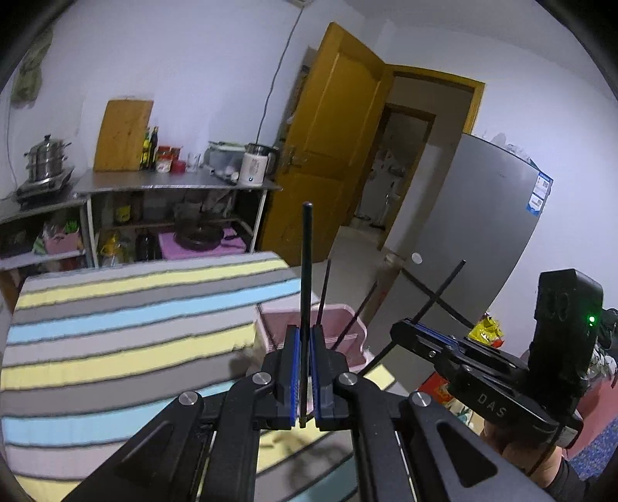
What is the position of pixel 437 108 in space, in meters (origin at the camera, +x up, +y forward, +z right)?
(1.962, 2.059, 1.592)

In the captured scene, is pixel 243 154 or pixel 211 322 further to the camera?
pixel 243 154

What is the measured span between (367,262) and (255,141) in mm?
1775

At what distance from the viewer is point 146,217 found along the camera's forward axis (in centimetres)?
121.4

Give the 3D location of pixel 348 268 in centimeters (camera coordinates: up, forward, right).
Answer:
(1.0, 236.3, 42.3)

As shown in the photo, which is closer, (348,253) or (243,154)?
(243,154)

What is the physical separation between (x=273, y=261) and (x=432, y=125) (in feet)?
9.200

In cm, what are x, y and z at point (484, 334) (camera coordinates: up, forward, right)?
(-35.8, 100.6, 98.8)

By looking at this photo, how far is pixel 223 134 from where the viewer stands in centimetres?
135.6

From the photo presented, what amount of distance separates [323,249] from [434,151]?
1.833 metres

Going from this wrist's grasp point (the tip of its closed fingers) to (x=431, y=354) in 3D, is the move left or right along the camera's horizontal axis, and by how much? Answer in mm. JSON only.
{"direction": "right", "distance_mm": 88}

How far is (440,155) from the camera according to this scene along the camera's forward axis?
7.345 feet

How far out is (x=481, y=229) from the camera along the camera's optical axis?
81.6cm

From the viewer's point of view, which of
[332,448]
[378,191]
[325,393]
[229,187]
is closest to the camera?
[325,393]

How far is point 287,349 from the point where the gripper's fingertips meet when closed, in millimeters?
31

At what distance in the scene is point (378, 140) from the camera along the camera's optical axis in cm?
296.7

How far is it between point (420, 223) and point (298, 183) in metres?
1.812

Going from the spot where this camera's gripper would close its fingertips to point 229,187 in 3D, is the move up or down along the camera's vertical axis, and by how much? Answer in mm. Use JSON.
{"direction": "up", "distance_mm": 468}

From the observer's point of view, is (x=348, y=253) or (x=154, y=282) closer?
(x=154, y=282)

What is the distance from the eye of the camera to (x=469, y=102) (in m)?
1.711

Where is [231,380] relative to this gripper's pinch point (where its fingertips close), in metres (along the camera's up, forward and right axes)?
(-0.142, 0.209, -0.119)

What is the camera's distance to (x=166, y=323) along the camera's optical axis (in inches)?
15.01

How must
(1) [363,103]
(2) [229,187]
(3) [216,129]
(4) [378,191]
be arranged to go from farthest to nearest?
(4) [378,191], (1) [363,103], (3) [216,129], (2) [229,187]

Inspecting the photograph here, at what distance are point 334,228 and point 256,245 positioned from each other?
78.0 centimetres

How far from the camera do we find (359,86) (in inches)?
51.88

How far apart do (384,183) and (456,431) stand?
4.128 meters

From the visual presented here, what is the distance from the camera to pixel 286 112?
1523mm
